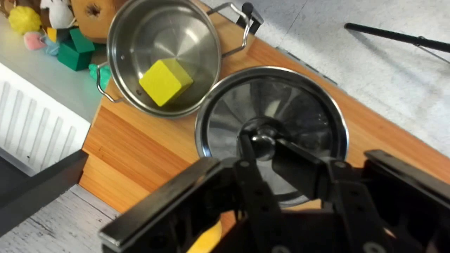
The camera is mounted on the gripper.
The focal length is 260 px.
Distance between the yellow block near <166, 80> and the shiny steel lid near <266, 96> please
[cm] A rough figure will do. 9 cm.
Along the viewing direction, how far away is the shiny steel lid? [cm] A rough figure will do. 17 cm.
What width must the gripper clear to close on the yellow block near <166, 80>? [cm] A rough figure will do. 4 cm.
